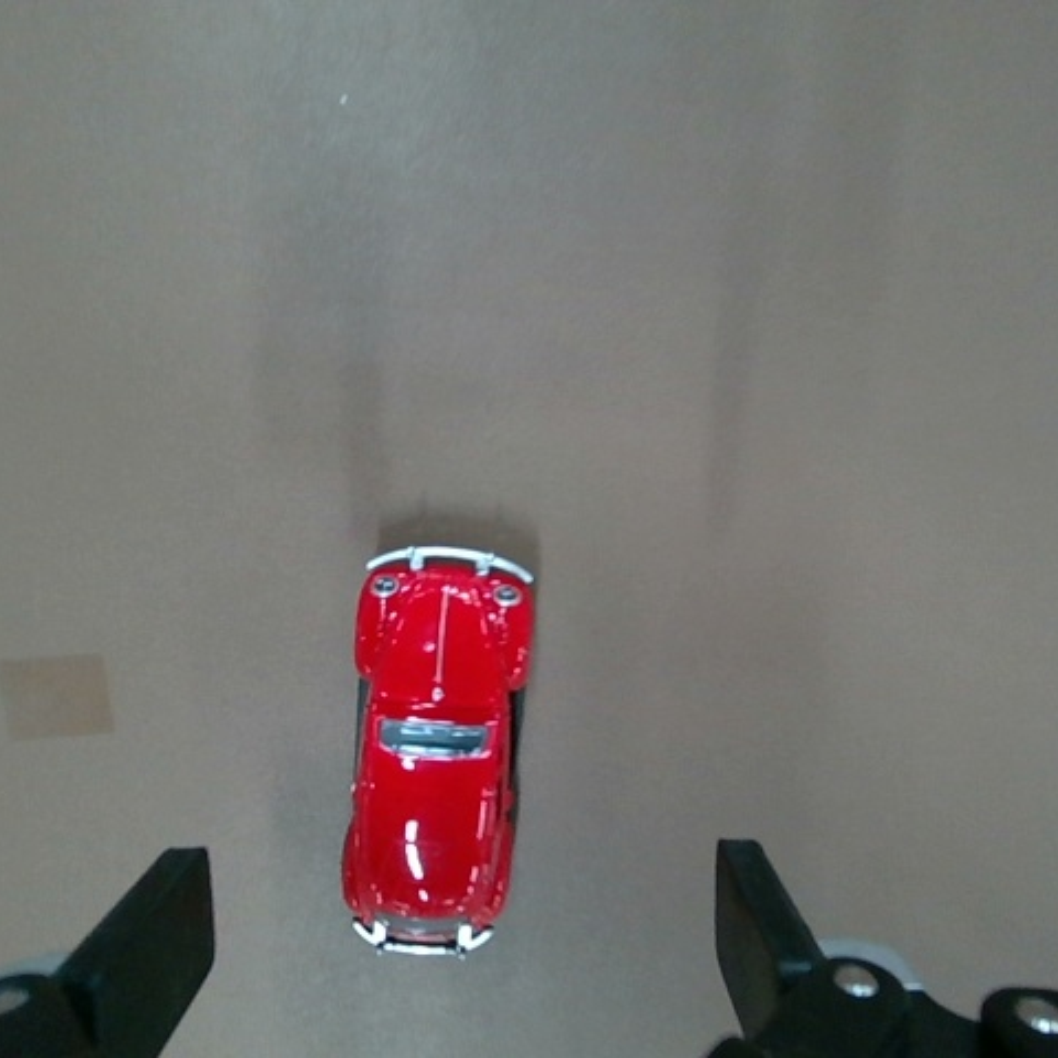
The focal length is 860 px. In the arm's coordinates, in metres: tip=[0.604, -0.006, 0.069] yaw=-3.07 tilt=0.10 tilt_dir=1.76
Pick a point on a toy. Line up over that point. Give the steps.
Toy: at (439, 750)
Where the gripper would land: (478, 755)
Offset right in the image ≈ -0.010 m
Offset up in the image ≈ 0.002 m
Image right, in the arm's axes = (cos(yaw), sin(yaw)) = (cos(-3.07), sin(-3.07)) = (-0.997, -0.072)
Image up, in the arm's axes = (-sin(yaw), cos(yaw)) = (0.072, -0.997)
Move = offset right · image right + offset up · image up = -0.010 · (-0.997, -0.072) + 0.002 · (0.072, -0.997) = (0.010, -0.001) m
New position = tip + move = (0.604, -0.006) + (0.010, -0.001) = (0.614, -0.007) m
Distance to move = √(0.010² + (-0.001)²) = 0.010 m
Lined up to begin with (within 0.02 m)? 0.010 < 0.02, so yes
